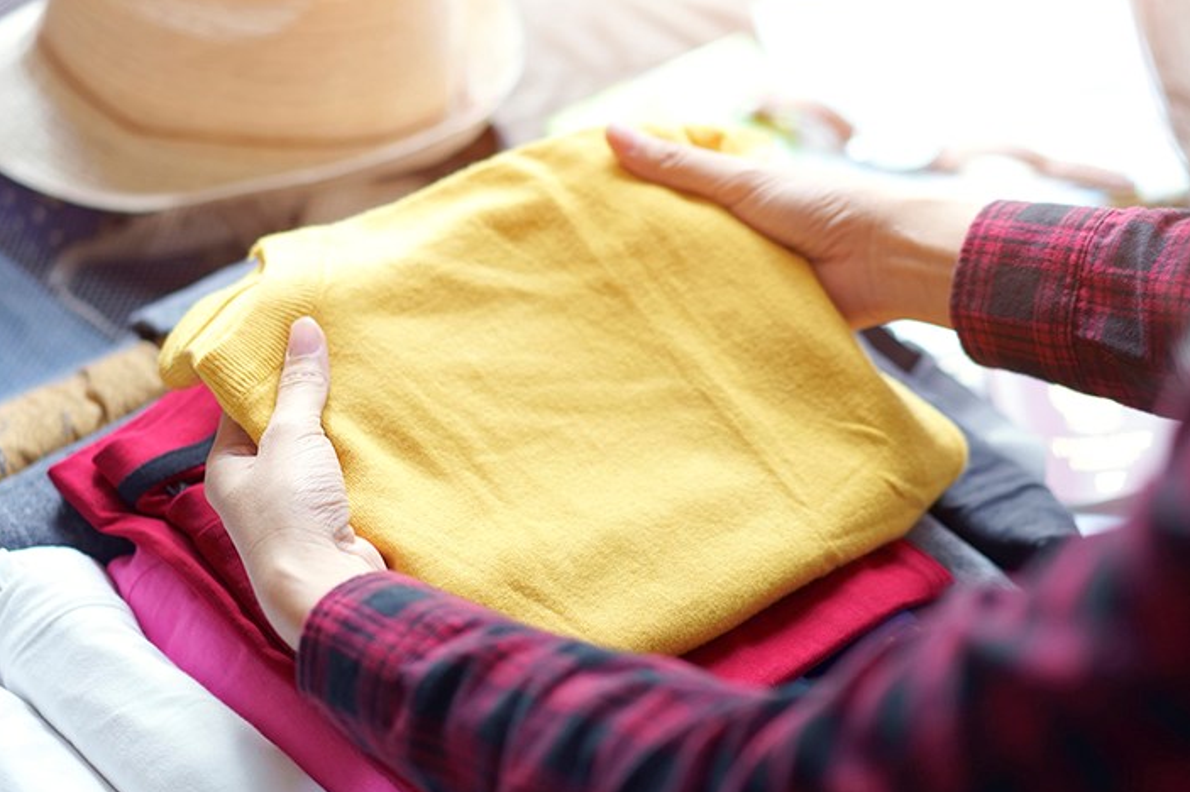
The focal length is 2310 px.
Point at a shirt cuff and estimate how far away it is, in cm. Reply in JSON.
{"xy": [374, 640], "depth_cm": 84.1}
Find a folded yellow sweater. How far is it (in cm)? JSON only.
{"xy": [581, 395], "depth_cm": 100.2}
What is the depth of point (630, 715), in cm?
77.8
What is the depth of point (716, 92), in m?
1.32
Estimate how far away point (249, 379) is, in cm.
95.3
